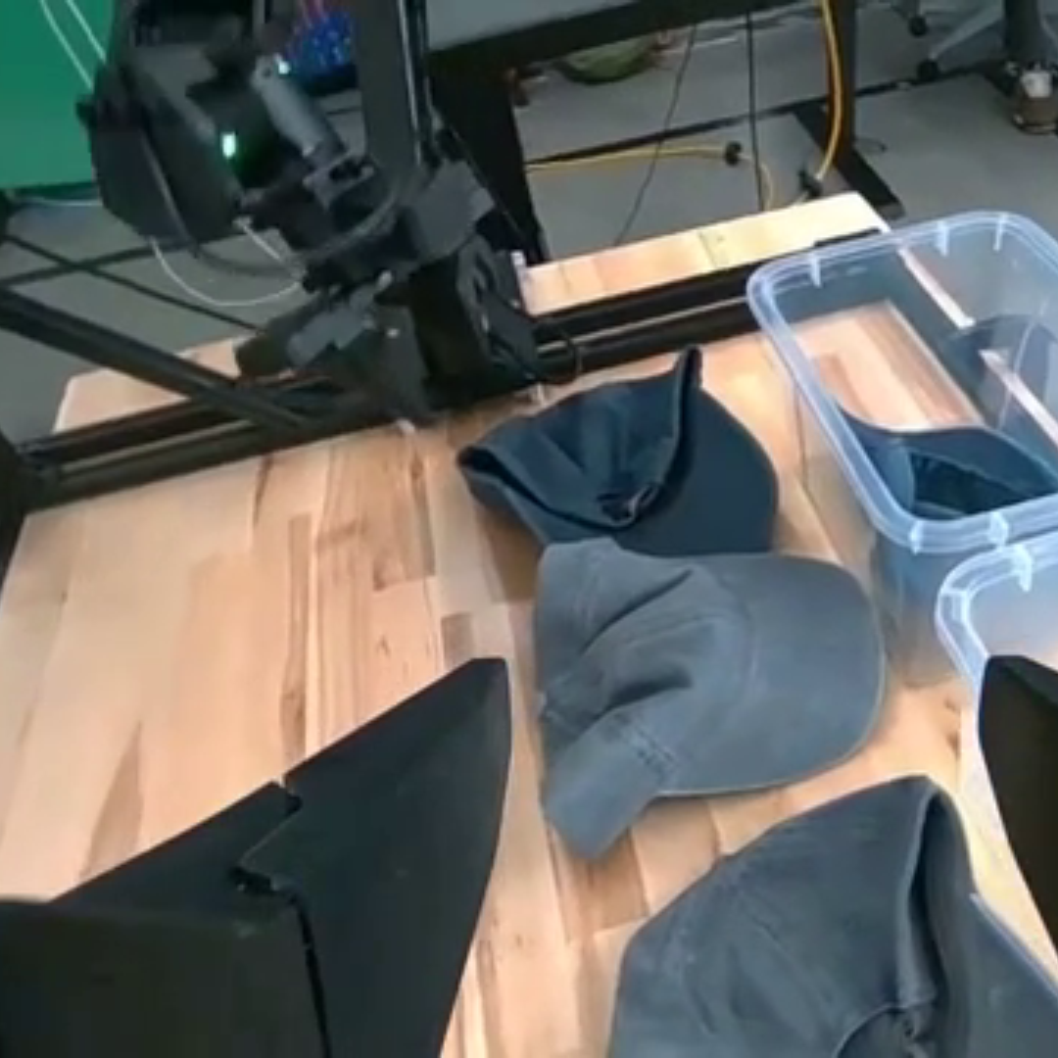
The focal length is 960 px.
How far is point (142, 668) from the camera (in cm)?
62.7
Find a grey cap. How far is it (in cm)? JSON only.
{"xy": [709, 656], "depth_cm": 49.8}
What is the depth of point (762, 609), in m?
0.531
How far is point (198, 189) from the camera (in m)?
0.428
